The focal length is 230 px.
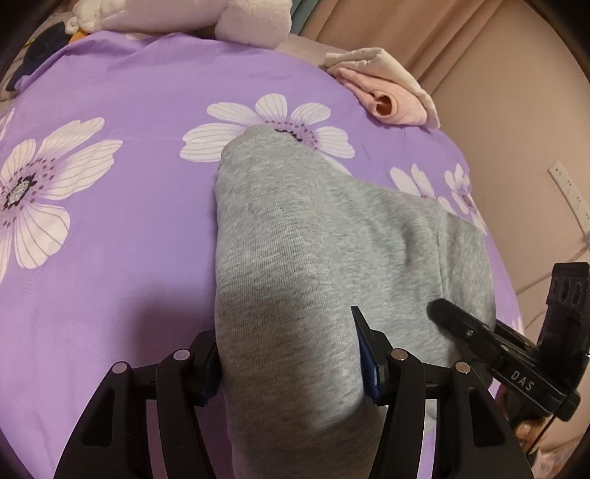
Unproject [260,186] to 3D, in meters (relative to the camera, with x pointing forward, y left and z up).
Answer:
(0.116, 0.018, 0.035)

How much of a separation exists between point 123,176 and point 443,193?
568 millimetres

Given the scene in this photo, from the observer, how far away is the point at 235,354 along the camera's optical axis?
8.0 centimetres

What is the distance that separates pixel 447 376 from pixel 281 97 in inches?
15.86

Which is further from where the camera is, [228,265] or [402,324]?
[402,324]

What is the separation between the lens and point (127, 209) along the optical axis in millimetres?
135

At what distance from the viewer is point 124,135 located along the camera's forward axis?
0.169 metres

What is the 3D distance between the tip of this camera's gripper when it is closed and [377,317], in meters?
0.057

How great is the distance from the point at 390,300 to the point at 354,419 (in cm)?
9.6

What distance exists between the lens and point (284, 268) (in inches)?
3.59

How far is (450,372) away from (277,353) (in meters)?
0.067

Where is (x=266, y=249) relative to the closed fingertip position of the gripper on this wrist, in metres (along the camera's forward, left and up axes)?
(-0.034, 0.012, 0.036)

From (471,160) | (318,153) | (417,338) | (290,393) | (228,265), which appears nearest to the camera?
(290,393)

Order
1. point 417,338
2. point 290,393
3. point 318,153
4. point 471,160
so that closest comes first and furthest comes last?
point 290,393 → point 417,338 → point 318,153 → point 471,160

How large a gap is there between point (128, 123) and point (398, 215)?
0.993 ft

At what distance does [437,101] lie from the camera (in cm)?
96.4

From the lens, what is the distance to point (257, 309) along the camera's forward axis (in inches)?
3.37

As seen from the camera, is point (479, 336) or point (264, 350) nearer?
point (264, 350)

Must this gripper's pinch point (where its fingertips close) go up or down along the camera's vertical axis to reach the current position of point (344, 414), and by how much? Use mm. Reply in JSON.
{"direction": "down", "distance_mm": 27}

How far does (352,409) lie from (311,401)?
0.059 ft

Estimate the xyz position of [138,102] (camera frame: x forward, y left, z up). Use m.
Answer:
(0.198, 0.206, 0.198)

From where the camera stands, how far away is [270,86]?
1.012 ft

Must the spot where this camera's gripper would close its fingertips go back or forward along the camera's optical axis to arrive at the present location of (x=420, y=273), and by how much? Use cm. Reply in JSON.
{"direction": "forward", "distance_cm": 2.4}

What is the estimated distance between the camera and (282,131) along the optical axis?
0.275 m

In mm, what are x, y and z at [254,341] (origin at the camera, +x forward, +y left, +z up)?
(81, 15, -33)

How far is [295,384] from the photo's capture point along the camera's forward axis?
72 mm

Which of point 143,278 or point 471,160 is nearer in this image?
point 143,278
